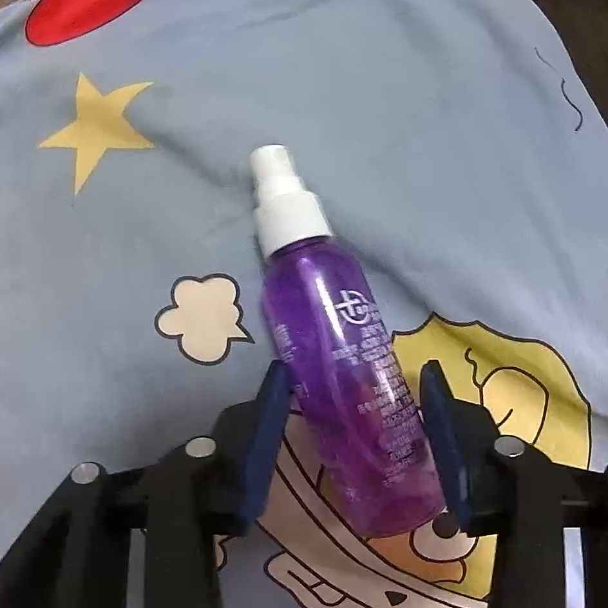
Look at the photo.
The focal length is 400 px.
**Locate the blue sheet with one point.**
(426, 114)

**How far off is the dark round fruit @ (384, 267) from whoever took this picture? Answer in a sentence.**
I can't answer that: there isn't a dark round fruit in the photo.

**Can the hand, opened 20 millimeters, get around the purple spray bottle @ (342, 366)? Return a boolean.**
false

